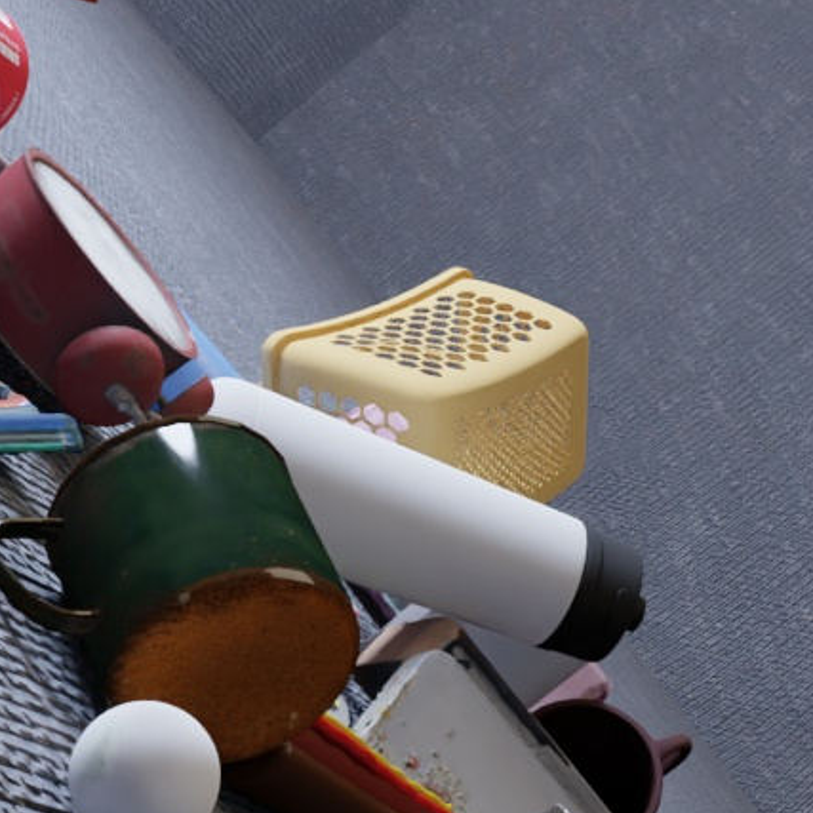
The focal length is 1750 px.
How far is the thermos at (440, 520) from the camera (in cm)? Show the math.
Edge pixels: (182, 407), (644, 602)
Actual size parallel to the image plane ~ 23.7 cm
Size in pixels = sqrt((644 - 182)**2 + (602 - 407)**2) = 501 px
Depth = focal length * actual size / size in pixels = 1750 * 23.7 / 501 = 82.8 cm
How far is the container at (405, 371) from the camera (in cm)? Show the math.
Edge pixels: (267, 337), (583, 469)
Actual size parallel to the image plane ~ 19.2 cm
Size in pixels = sqrt((583 - 267)**2 + (469 - 337)**2) = 342 px
Depth = focal length * actual size / size in pixels = 1750 * 19.2 / 342 = 98.2 cm
